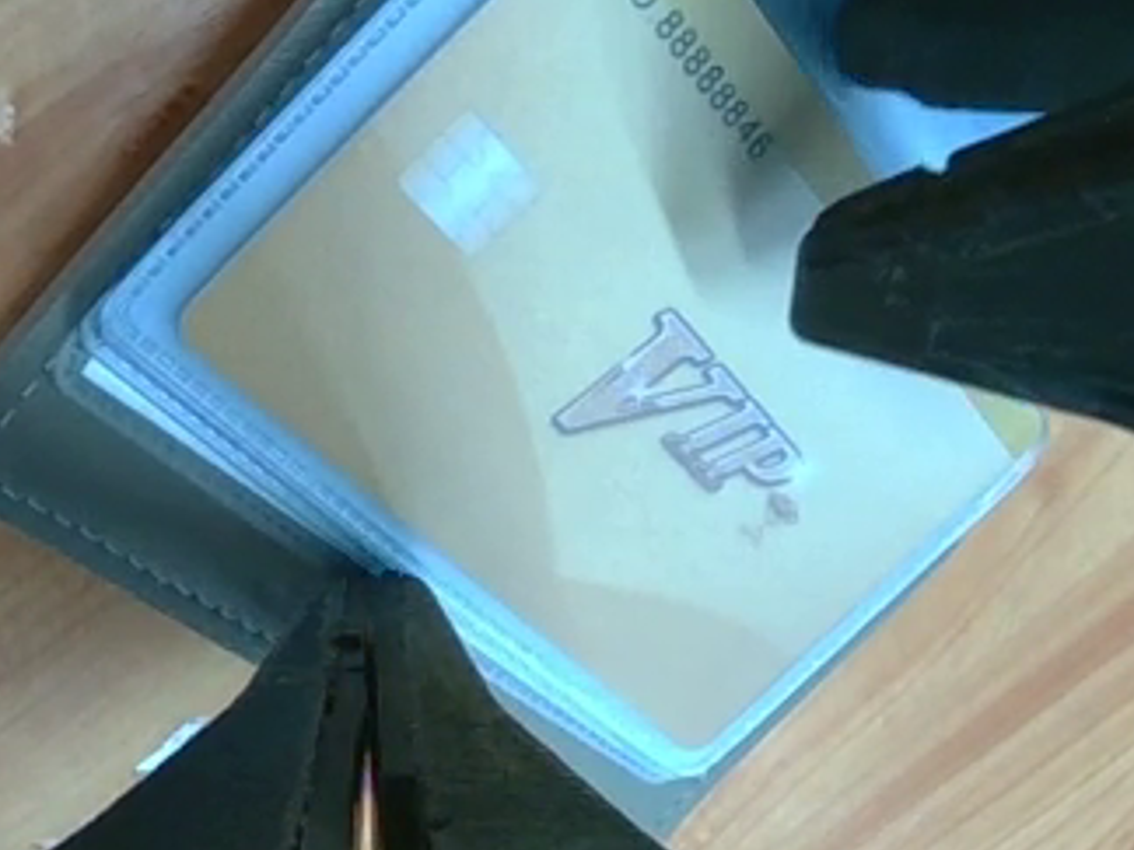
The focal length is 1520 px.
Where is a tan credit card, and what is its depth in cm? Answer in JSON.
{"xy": [488, 313], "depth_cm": 13.4}
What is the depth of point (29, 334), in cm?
12.5
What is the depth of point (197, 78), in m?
0.126
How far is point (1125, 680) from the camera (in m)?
0.218
